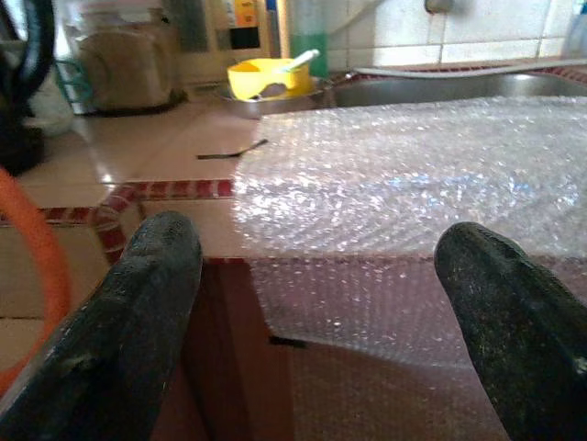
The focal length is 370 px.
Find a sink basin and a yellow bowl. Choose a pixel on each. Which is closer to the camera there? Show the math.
Sink basin: at (388, 91), depth ≈ 72.0 cm
Yellow bowl: at (251, 75), depth ≈ 46.0 cm
Compare the depths: 46.0 < 72.0
Closer to the camera: yellow bowl
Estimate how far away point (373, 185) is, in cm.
28.8
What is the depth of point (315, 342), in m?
0.447
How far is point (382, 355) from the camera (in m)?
0.431
